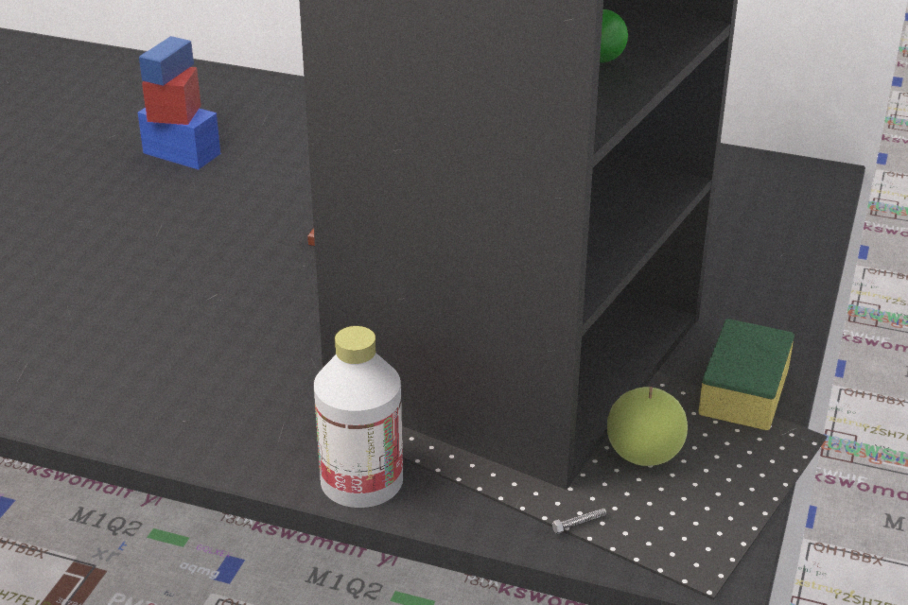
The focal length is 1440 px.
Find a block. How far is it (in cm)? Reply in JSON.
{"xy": [182, 139], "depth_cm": 155.1}
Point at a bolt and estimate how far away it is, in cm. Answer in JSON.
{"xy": [577, 520], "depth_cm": 110.4}
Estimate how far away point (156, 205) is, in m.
1.501
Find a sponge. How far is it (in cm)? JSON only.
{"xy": [746, 374], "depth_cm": 119.9}
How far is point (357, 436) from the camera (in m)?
1.087
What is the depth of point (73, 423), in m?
1.213
